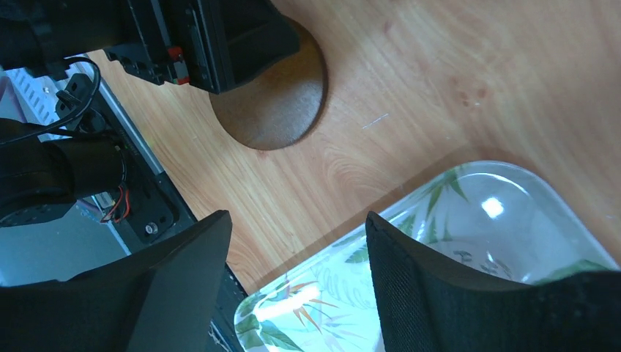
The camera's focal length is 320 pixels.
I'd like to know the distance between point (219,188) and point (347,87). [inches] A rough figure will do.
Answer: It comes to 6 in.
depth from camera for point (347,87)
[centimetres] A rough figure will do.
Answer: 24 cm or so.
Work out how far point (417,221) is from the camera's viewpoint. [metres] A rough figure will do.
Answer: It's 0.24 m away.
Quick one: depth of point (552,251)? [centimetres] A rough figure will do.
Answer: Close to 21 cm.
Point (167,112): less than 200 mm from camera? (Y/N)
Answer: N
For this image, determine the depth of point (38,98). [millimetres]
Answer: Its depth is about 390 mm.
